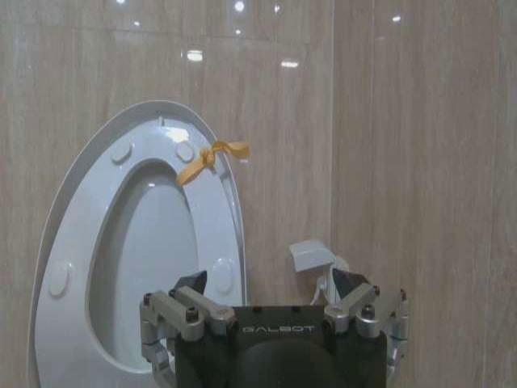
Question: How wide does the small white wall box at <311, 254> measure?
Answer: Approx. 10.7 centimeters.

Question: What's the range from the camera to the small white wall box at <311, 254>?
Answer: Approx. 72.2 centimeters.

